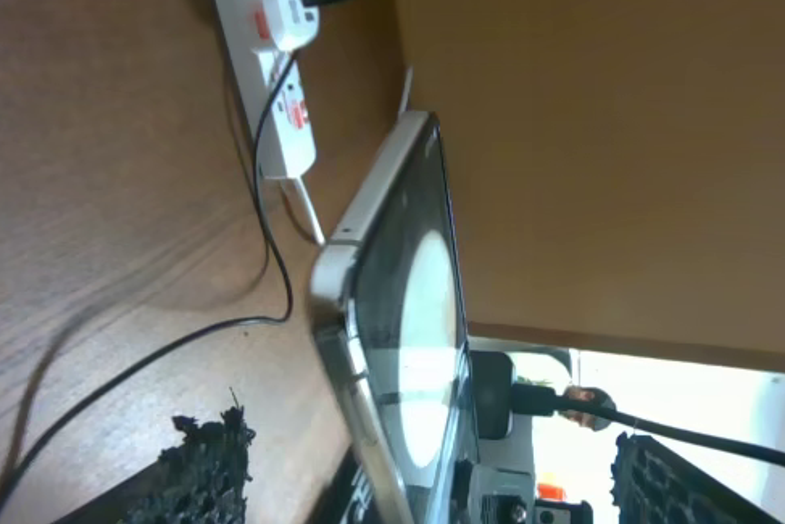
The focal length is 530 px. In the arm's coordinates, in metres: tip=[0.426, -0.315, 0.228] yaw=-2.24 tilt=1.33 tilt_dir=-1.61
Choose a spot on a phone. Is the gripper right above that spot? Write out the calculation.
Phone: pixel (387, 310)
Going straight down, the gripper lands at: (373, 453)
Offset right in the image ~ 0.002 m
Offset up in the image ~ 0.027 m
Image right, in the arm's axes = (cos(yaw), sin(yaw)) = (cos(-2.24), sin(-2.24)) = (-0.620, -0.784)
Image up, in the arm's axes = (-sin(yaw), cos(yaw)) = (0.784, -0.620)
Move = offset right * image right + offset up * image up = 0.002 * (-0.620, -0.784) + 0.027 * (0.784, -0.620) = (0.020, -0.018) m
Goal = tip + move = (0.426, -0.315) + (0.020, -0.018) = (0.446, -0.333) m
Length of the move = sqrt(0.020**2 + (-0.018)**2) = 0.027 m
Lined up (within 0.02 m)? 0.027 >= 0.02, so no
